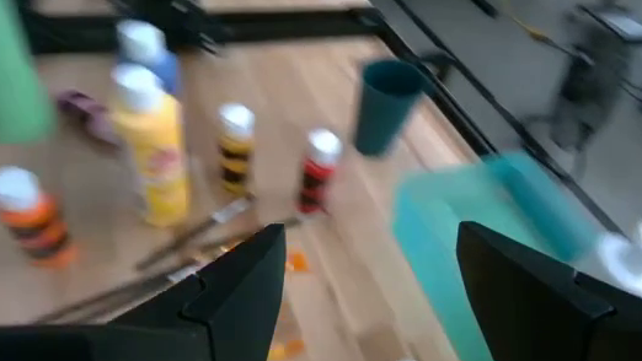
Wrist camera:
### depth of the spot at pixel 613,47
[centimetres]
around 161.2 centimetres

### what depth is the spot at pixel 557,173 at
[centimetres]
around 185.4 centimetres

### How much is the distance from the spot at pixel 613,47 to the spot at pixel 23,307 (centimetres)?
around 207.3 centimetres

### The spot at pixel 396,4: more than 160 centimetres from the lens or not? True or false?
true

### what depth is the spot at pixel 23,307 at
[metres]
around 0.336 metres

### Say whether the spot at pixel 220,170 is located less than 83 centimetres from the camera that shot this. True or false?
true

